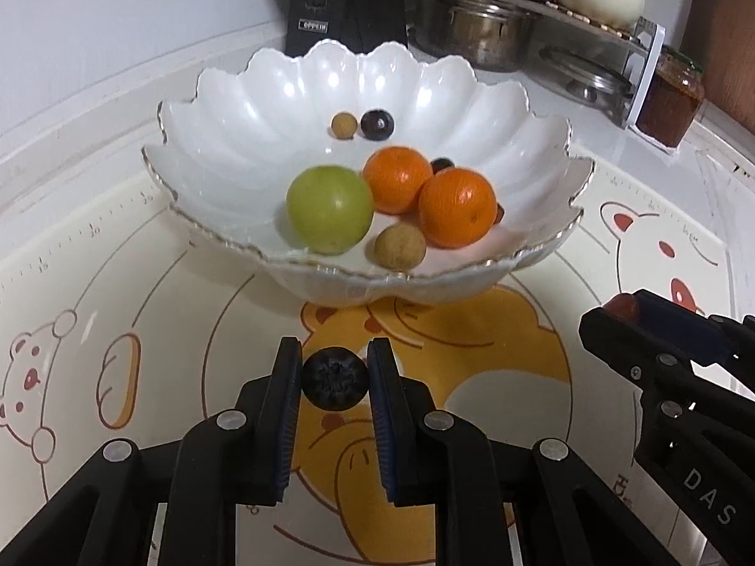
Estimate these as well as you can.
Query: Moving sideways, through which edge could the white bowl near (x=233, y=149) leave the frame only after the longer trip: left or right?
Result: right
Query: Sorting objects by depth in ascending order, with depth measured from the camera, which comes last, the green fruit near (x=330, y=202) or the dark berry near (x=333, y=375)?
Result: the green fruit
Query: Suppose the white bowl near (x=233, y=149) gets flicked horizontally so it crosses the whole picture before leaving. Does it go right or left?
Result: right
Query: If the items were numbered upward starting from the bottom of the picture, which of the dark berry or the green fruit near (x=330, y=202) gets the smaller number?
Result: the dark berry
